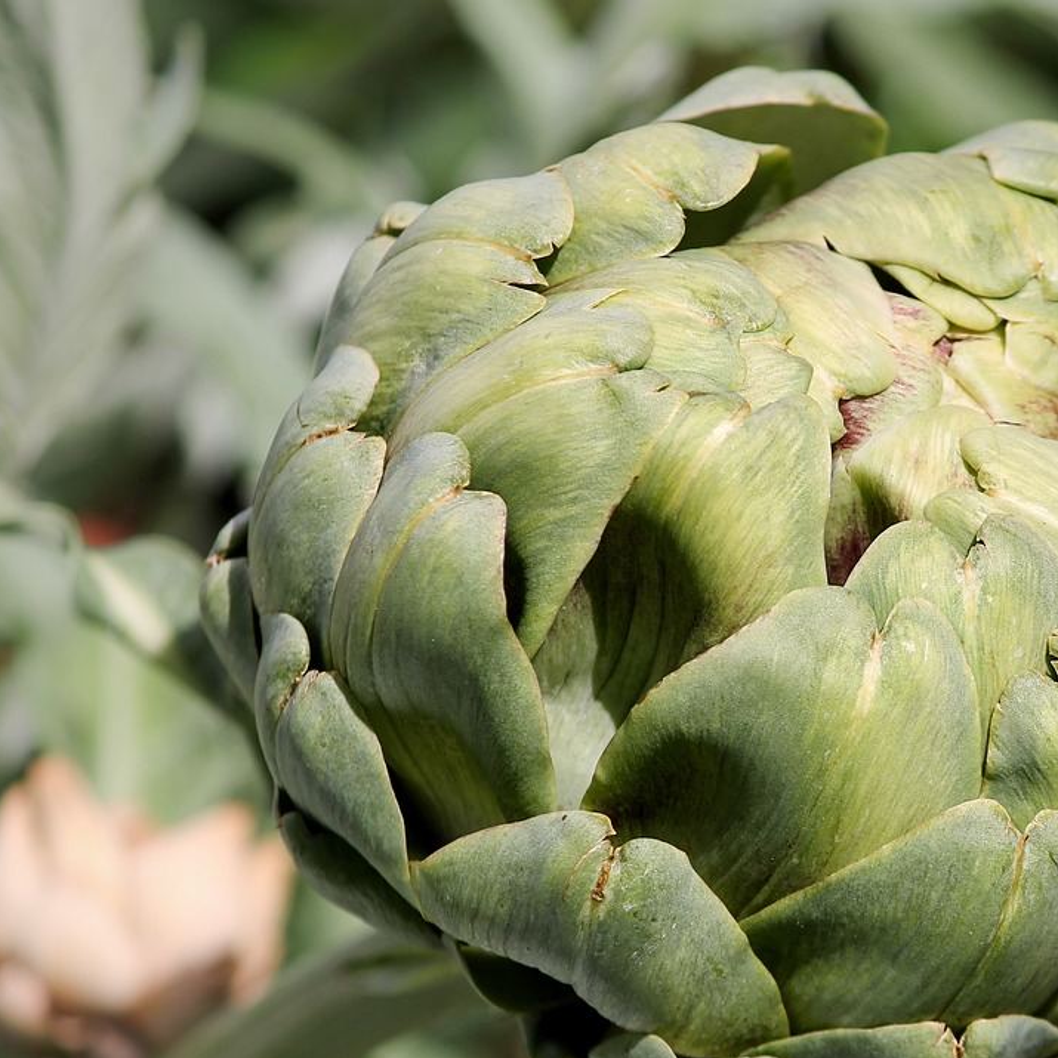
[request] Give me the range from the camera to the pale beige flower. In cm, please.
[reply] The depth is 34.5 centimetres.
